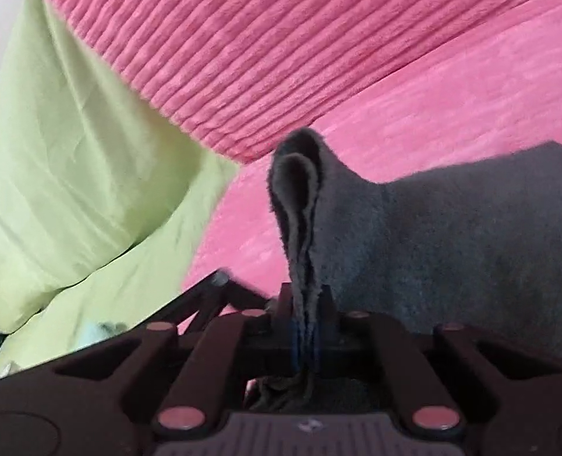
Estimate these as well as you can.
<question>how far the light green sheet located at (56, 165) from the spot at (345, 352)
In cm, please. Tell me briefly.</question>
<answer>Approximately 86.3 cm.</answer>
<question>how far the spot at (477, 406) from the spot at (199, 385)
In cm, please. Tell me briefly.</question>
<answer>Approximately 4.7 cm.</answer>
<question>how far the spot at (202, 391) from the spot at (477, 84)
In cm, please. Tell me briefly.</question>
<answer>Approximately 37.1 cm.</answer>
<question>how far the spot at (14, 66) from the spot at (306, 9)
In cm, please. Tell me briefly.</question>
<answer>Approximately 58.7 cm.</answer>
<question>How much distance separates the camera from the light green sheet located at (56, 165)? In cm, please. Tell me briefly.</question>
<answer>79.7 cm from the camera.</answer>
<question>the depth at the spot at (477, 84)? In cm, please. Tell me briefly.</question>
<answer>It's 34.6 cm away.</answer>
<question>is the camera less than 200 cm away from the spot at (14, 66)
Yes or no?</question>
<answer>Yes</answer>
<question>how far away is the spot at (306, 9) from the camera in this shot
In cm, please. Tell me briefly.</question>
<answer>Its depth is about 43.0 cm.</answer>
